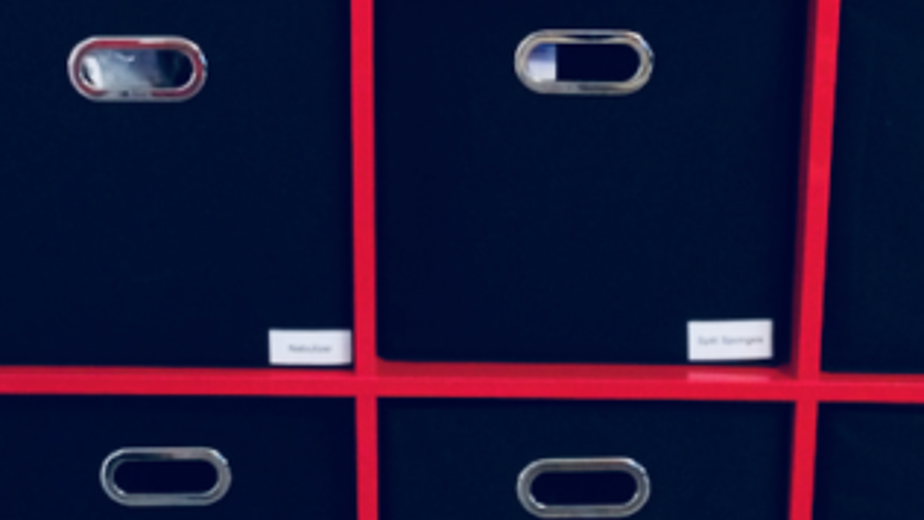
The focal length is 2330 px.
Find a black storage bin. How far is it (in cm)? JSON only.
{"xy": [586, 165], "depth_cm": 176.7}
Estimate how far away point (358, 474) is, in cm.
182.6
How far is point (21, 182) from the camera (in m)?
1.783
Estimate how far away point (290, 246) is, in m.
1.793
